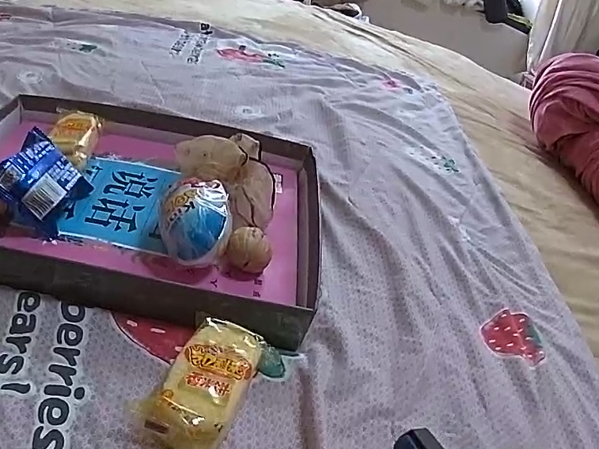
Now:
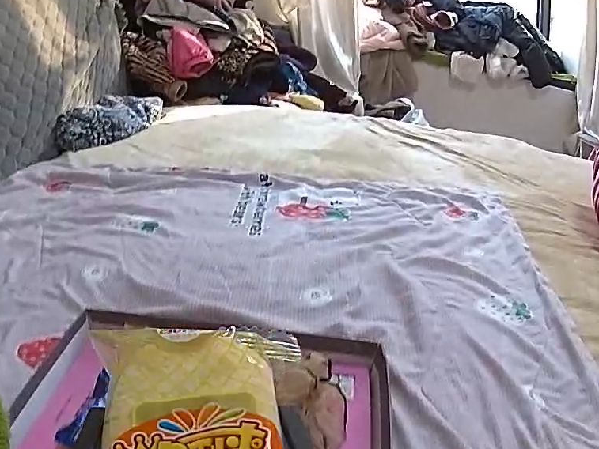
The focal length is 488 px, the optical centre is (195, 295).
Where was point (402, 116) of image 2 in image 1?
[349, 15]
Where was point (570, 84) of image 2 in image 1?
[525, 28]
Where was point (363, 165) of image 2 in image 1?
[304, 37]
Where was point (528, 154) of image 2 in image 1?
[471, 68]
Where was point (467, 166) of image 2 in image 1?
[407, 60]
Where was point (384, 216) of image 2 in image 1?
[320, 72]
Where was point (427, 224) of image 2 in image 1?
[362, 85]
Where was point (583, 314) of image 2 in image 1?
[510, 187]
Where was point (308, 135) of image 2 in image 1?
[252, 9]
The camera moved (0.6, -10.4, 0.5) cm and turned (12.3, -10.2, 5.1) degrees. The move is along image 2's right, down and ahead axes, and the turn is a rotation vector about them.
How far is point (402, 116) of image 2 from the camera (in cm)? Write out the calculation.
Same point in image 1: (349, 15)
Lens distortion: too large to triangulate
Estimated depth ≈ 205.3 cm
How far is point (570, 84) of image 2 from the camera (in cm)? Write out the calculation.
Same point in image 1: (525, 28)
Lens distortion: too large to triangulate
Estimated depth ≈ 198.6 cm
